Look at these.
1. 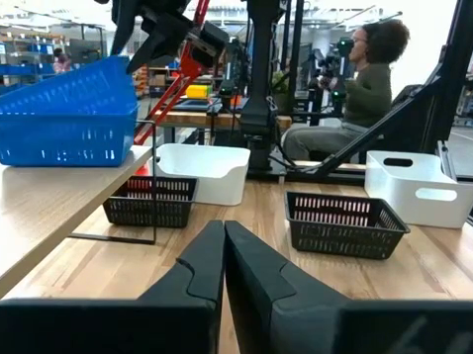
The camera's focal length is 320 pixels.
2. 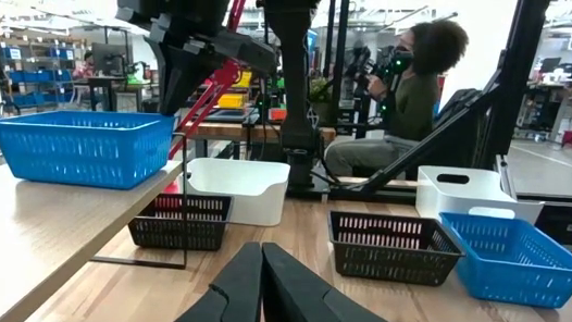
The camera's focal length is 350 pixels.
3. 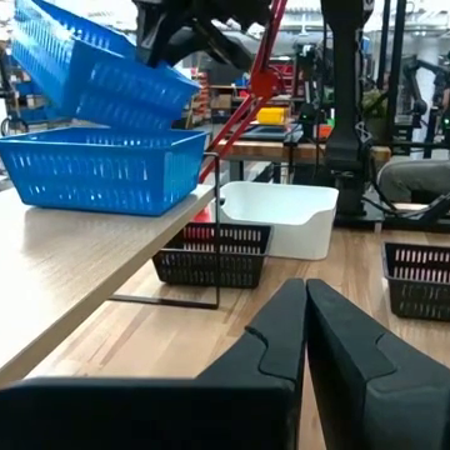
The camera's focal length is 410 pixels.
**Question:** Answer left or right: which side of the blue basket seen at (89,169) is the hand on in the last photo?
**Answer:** Right.

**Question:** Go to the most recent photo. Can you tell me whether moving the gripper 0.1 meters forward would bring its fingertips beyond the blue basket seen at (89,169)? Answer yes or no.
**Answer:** No.

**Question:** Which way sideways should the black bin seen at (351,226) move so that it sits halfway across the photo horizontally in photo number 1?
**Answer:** Left.

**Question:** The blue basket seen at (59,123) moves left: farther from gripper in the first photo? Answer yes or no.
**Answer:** Yes.

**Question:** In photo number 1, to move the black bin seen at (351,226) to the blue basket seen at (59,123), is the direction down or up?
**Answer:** Up.

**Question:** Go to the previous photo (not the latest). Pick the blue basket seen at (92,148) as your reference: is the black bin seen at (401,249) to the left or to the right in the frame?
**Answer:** Right.

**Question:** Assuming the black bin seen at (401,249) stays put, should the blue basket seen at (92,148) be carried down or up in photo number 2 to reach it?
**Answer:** Down.

